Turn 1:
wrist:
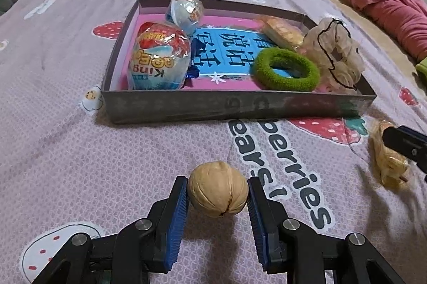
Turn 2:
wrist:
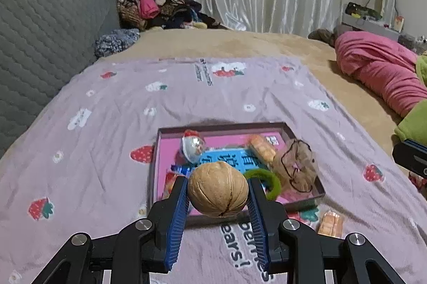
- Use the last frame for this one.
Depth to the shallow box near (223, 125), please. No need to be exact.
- 52 centimeters
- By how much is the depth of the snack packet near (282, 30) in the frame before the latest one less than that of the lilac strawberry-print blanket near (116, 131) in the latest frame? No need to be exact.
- 21 centimeters
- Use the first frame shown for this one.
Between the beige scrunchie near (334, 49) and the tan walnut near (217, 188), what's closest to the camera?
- the tan walnut
